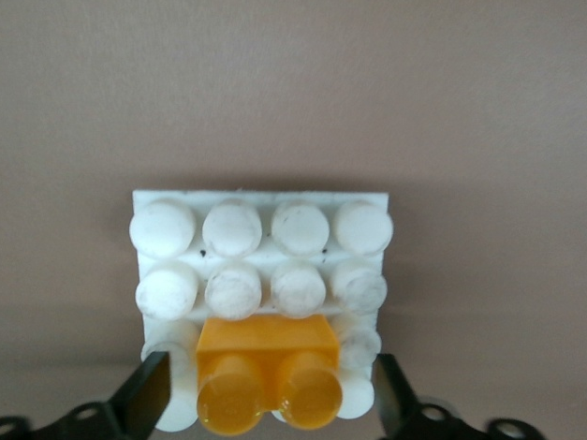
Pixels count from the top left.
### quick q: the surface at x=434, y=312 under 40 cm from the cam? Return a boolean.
true

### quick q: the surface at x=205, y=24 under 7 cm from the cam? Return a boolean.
false

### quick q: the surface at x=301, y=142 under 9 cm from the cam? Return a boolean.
false

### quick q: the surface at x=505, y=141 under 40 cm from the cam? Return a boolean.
true

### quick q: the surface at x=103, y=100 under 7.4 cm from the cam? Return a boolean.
false

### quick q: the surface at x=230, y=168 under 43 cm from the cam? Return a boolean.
true

